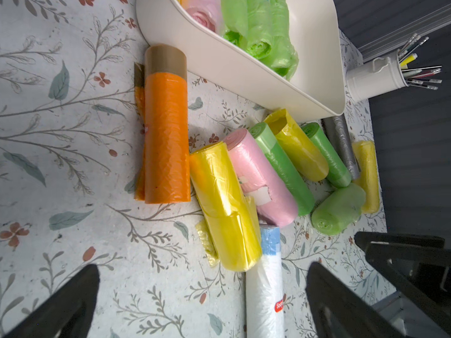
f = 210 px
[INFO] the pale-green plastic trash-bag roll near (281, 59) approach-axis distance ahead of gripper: 28.1 cm
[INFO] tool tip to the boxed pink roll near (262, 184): 17.7 cm
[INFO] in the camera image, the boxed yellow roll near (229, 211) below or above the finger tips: above
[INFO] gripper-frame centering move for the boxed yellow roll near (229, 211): right by 3.0 cm, then down by 5.8 cm
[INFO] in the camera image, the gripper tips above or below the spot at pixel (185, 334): above
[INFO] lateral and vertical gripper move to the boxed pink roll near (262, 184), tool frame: right by 7.5 cm, then down by 5.7 cm
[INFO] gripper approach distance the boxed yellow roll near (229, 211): 10.5 cm
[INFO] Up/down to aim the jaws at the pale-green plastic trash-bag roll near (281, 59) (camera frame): up
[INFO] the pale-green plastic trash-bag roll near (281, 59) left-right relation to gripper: right
